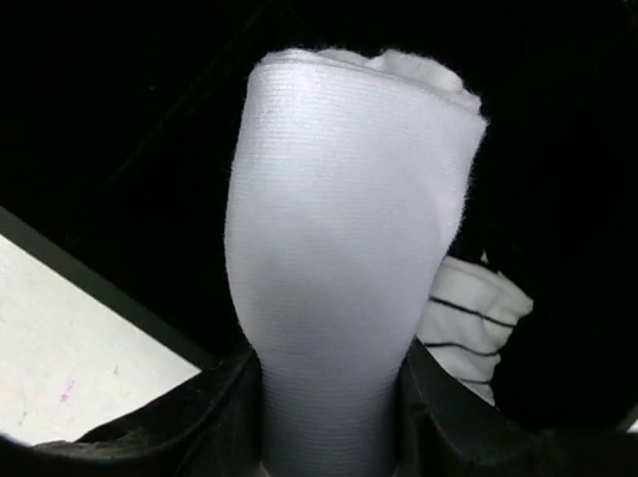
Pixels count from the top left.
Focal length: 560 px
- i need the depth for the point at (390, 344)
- Around 11 cm.
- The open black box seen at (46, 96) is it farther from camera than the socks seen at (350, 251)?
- Yep.
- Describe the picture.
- A gripper holds a folded white sock above a dark box, with a white, dark-striped piece of fabric lying behind it.
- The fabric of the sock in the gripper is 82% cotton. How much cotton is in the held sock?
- 82%
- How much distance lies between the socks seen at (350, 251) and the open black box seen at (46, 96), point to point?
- Looks like 13 cm.
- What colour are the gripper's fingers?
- The gripper's fingers are black.
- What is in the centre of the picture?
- A rolled or folded sock
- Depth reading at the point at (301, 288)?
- Somewhere near 11 cm.
